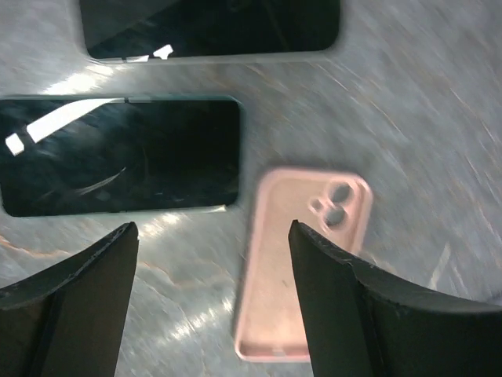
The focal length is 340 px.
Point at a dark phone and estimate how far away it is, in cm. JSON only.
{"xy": [93, 155], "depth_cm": 20.1}
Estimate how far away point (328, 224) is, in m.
0.241
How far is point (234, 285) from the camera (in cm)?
24.8
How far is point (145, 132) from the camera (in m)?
0.201
